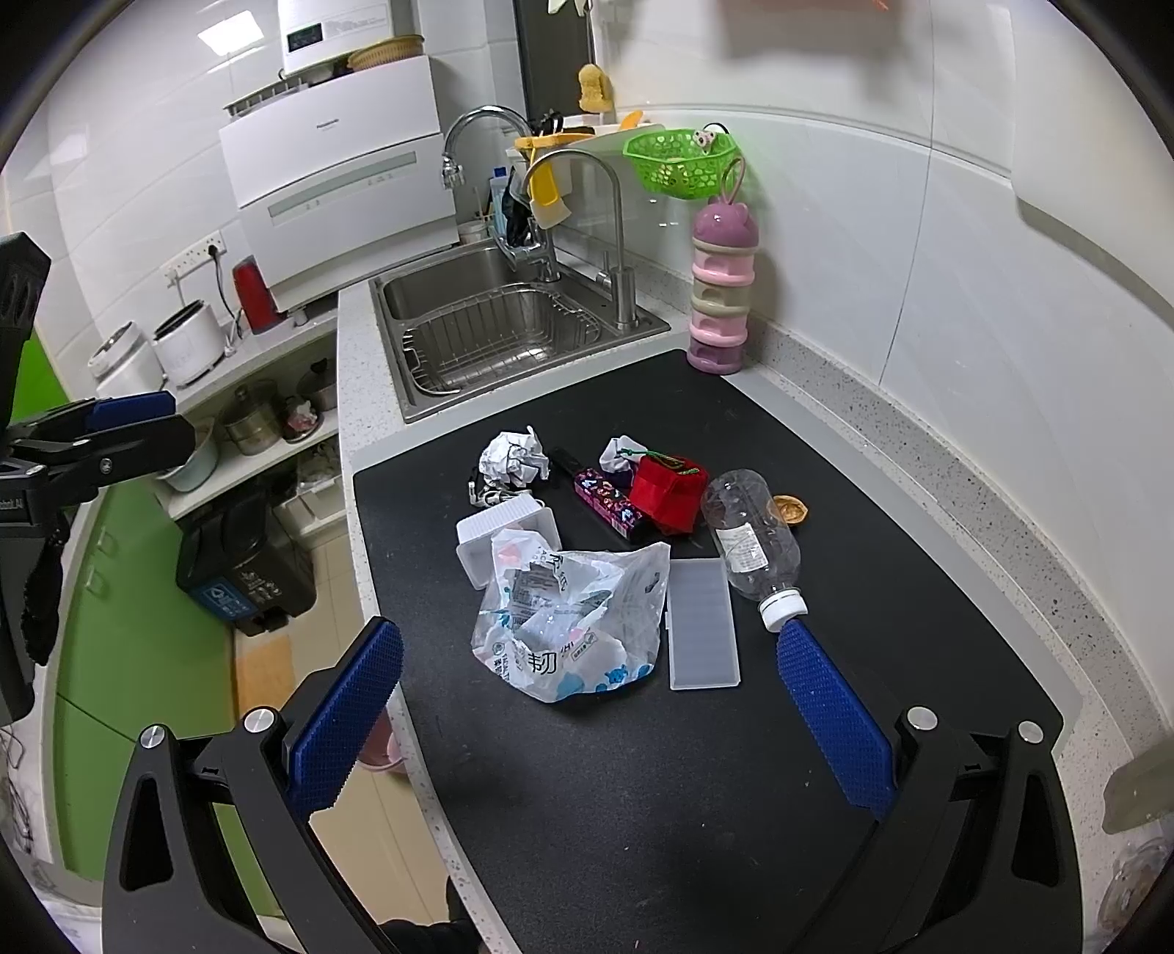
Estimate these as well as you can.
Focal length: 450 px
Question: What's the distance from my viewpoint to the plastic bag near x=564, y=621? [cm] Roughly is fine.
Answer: Depth: 30 centimetres.

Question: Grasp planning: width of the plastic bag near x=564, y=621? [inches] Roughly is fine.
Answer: About 5 inches, judging by the image.

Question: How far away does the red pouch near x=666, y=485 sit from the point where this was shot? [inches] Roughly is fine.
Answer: The camera is 14 inches from the red pouch near x=666, y=485.

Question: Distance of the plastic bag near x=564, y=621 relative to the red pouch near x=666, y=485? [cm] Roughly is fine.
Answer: Straight line: 13 centimetres.

